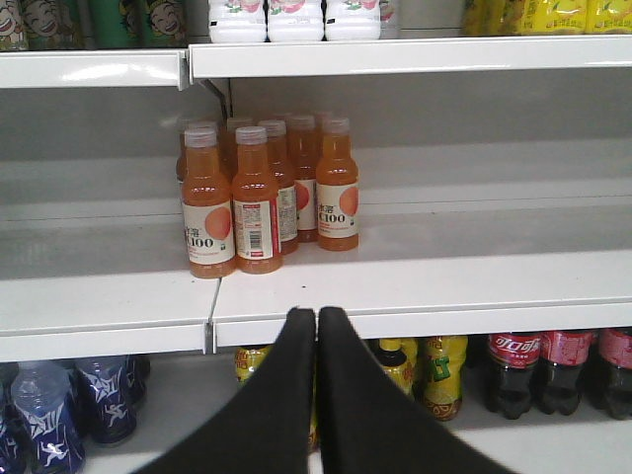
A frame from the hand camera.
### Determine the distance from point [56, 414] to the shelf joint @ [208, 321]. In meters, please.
That's roughly 0.294 m.

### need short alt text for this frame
White store shelves stocked with bottled drinks

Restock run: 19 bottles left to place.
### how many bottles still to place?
19 bottles

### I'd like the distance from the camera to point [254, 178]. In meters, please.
0.639 m from the camera.

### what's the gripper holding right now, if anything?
nothing

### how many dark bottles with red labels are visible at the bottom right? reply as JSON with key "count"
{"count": 3}

